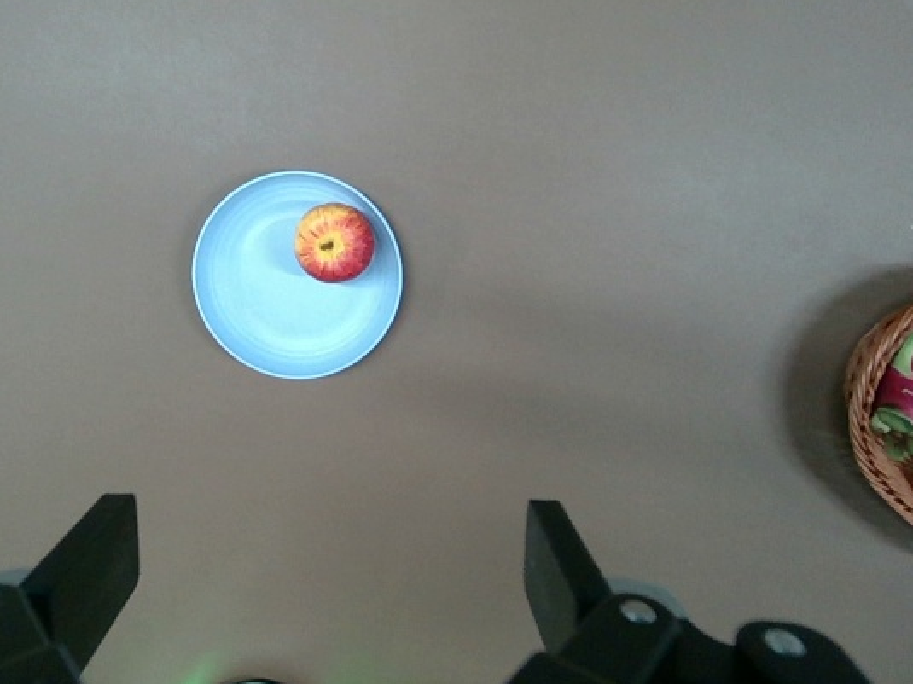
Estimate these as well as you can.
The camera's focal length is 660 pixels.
<question>How far in the gripper's pointing direction does the apple at (337,243) lie beyond the fingertips? (in inches) Reply in plain English.</question>
<answer>Only counting the approach direction, the apple at (337,243) is forward of the fingertip plane by 16.9 inches.</answer>
<question>Going by the picture from the wrist, should the gripper shift up or shift down to point at the apple at (337,243)? Reply in plain English.</question>
<answer>Seen from the hand camera, aiming at the apple at (337,243) calls for a shift up.</answer>
